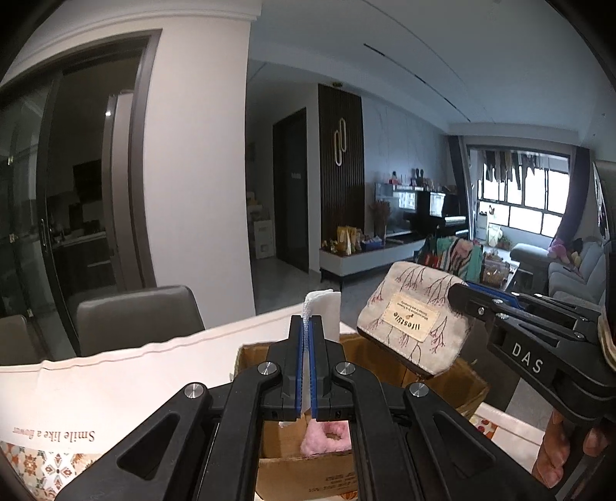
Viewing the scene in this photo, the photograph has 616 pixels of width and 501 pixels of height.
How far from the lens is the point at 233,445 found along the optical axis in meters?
0.047

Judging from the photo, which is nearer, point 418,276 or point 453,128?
point 418,276

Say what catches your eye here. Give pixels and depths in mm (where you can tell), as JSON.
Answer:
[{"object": "open cardboard box", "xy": [304, 468]}, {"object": "beige pouch", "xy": [413, 329], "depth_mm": 173}]

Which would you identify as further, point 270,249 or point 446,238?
point 270,249

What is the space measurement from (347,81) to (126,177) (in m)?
2.369

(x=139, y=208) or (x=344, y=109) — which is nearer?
(x=139, y=208)

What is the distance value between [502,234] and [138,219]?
5.888m

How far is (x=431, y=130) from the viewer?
336.0 cm

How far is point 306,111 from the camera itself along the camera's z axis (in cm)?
242.4

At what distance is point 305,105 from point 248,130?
1522 mm

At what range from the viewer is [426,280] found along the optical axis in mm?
180

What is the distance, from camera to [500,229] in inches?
151.12

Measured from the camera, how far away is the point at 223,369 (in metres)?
0.411

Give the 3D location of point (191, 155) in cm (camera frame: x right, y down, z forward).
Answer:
(-61.9, -57.8, 108.8)

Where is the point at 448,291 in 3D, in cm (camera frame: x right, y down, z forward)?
(11.0, 2.3, 15.7)

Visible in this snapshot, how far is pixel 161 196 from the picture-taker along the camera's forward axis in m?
1.060

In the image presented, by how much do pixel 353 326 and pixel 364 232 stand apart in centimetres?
147.5

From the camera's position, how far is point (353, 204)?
276.2 centimetres
